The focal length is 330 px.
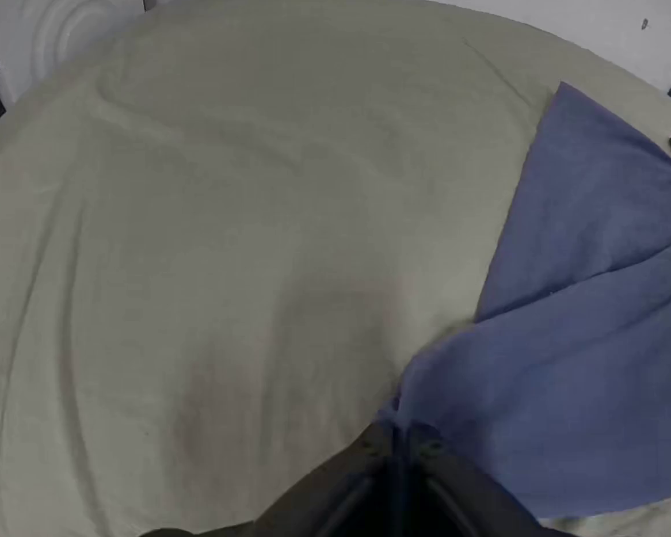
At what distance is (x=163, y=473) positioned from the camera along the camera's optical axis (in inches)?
3.84

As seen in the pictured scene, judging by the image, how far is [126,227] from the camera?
0.165m

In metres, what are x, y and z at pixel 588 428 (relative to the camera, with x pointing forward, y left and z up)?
(0.106, -0.113, -0.074)

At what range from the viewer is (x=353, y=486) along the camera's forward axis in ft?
0.230

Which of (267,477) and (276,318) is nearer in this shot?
(267,477)

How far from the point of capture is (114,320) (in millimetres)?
133

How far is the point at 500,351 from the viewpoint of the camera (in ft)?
0.408

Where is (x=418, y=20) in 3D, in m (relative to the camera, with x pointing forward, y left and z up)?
(0.446, -0.117, 0.429)

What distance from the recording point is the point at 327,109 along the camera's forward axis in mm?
226

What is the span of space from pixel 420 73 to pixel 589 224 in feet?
0.699

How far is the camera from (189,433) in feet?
0.350

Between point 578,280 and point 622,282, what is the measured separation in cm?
3.6

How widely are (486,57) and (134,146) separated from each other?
1.324 ft

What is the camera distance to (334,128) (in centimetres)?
21.1

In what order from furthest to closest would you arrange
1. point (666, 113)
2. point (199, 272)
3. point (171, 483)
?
point (666, 113) → point (199, 272) → point (171, 483)

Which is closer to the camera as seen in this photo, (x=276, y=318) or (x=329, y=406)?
(x=329, y=406)

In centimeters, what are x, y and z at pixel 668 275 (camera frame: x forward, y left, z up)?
(13.9, -21.9, 0.0)

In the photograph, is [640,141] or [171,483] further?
[640,141]

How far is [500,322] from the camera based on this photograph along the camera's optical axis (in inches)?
5.09

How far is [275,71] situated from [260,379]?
0.902 ft

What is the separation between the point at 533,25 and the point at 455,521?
3.730ft

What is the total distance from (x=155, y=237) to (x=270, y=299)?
7.8 cm

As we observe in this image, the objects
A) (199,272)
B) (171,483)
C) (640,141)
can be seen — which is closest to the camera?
(171,483)
